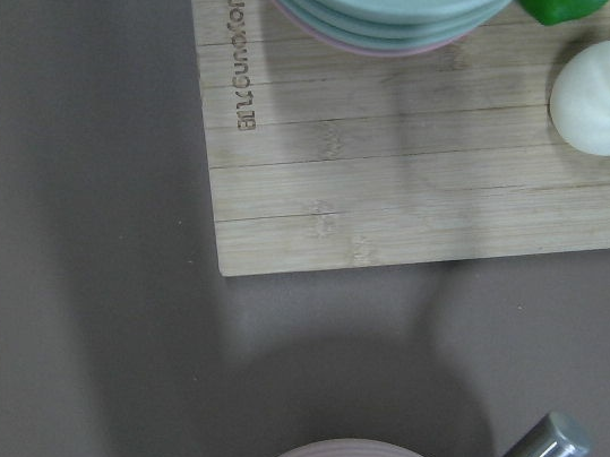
Compute the depth of the surface at 259,48 in camera coordinates. [m] No need to be exact. -> 0.29 m
In this picture, how far from the camera is the surface at 533,201 in m? No need to be exact. -> 0.30 m
Estimate depth: the surface at 559,257. [m] No need to be exact. -> 0.32 m
Is it the case that the surface at 484,449 is closer to the camera than the surface at 434,52? (Y/N) -> N
Report the depth value at the surface at 537,198. [m] No need to be exact. -> 0.30 m
How far are the surface at 434,52 and the surface at 537,198 from each other in m? No need to be exact. -> 0.10 m
What is the distance between the camera and the surface at 415,136 in m? No need to be exact. -> 0.29 m
